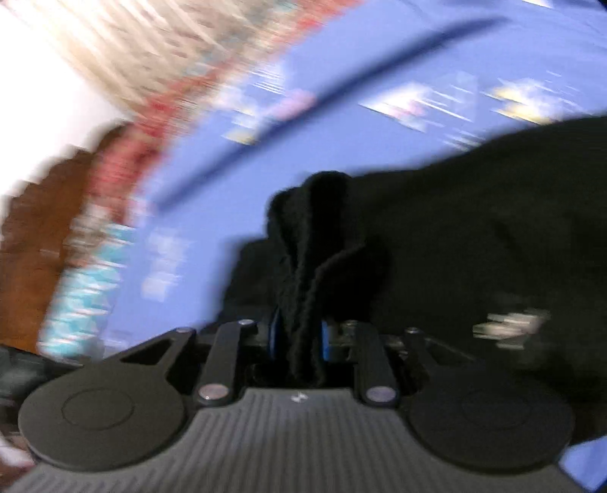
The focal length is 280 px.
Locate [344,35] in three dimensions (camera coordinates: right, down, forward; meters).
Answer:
(0.087, -0.353, 0.391)

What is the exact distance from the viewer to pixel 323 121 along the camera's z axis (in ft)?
1.358

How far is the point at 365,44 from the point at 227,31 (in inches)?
38.10

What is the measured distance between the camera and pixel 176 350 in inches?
2.56

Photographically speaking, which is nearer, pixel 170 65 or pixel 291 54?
pixel 291 54

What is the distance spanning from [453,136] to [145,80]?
1.543 metres

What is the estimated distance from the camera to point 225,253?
0.386 m

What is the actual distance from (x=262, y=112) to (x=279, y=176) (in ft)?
0.575

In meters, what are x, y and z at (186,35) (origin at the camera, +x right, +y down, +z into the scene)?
(-0.523, -0.936, 0.975)

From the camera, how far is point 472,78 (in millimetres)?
240

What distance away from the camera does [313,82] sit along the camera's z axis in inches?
16.46

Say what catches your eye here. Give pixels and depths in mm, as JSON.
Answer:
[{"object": "pants", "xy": [474, 227], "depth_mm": 142}]

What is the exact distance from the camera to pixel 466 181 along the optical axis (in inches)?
6.05

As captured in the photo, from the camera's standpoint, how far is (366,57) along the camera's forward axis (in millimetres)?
357

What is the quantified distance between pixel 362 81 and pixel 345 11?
0.636 ft

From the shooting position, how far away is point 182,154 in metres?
0.691

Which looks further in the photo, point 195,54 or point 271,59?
point 195,54

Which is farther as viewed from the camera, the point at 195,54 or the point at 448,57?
the point at 195,54
